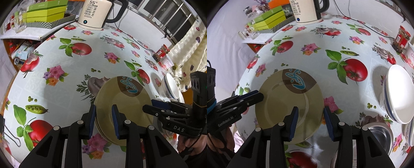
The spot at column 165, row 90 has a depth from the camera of 220 millimeters.
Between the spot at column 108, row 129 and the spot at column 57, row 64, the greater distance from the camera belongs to the spot at column 57, row 64.
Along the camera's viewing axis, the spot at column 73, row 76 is 170 millimeters out.
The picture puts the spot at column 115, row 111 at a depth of 97 millimeters.
